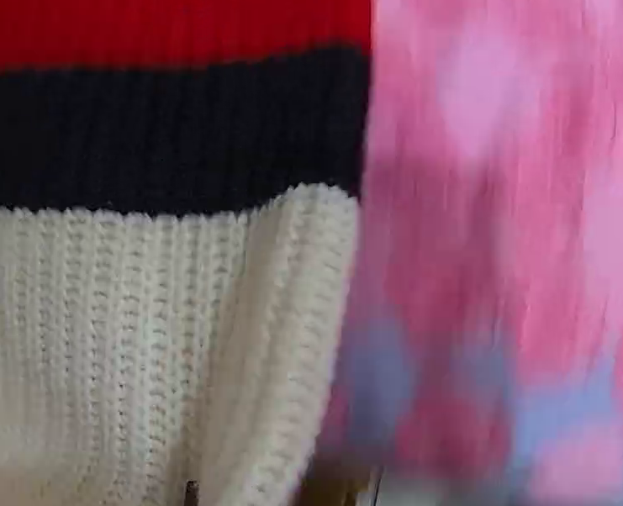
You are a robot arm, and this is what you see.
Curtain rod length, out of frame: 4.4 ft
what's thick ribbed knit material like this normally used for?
Keeping warm, e.g. sweaters or scarves.
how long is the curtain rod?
4.4 ft
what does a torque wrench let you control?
How tightly a bolt is fastened.
Find the real distance, not the image one, between the spot at pixel [42, 495] and the point located at [599, 143].
roughly 20.9 cm
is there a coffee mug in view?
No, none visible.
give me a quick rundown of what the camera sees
A chunky ribbed knit with red, black and cream bands fills the left side. To its right is a blurry pink fabric-like surface with blue-grey patches. A few small, unclear brown and dark bits show along the bottom edge.
